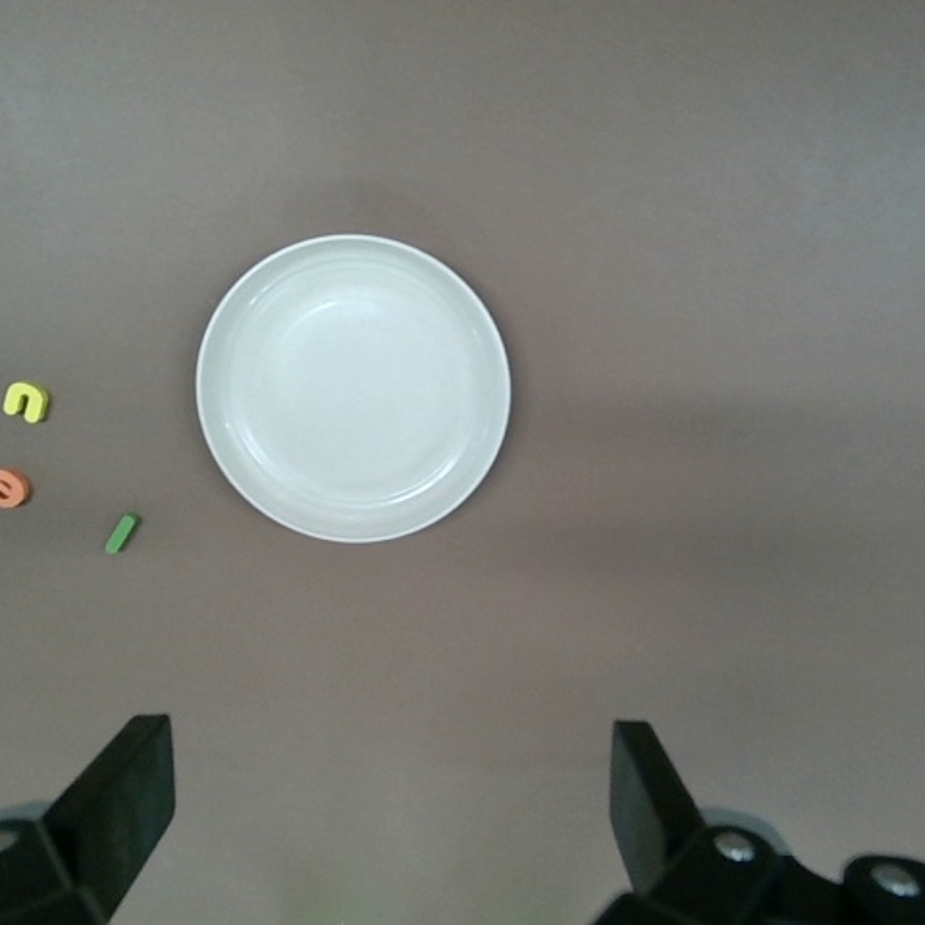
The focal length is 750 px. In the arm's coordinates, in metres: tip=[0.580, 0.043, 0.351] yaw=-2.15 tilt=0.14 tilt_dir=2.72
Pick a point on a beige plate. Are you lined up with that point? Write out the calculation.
Beige plate: at (351, 386)
Spot straight below the gripper: (414, 425)
Offset right in the picture: about -0.041 m
Offset up in the picture: about 0.028 m
Picture right, in the arm's axes = (cos(yaw), sin(yaw)) = (cos(-2.15), sin(-2.15)) = (-0.547, -0.837)
Picture up, in the arm's axes = (-sin(yaw), cos(yaw)) = (0.837, -0.547)
Move = offset right * picture right + offset up * picture up = -0.041 * (-0.547, -0.837) + 0.028 * (0.837, -0.547) = (0.046, 0.019) m
Target = tip + move = (0.580, 0.043) + (0.046, 0.019) = (0.626, 0.062) m
Length of the move = sqrt(0.046^2 + 0.019^2) = 0.050 m
Lined up (within 0.02 m)? 0.050 >= 0.02, so no
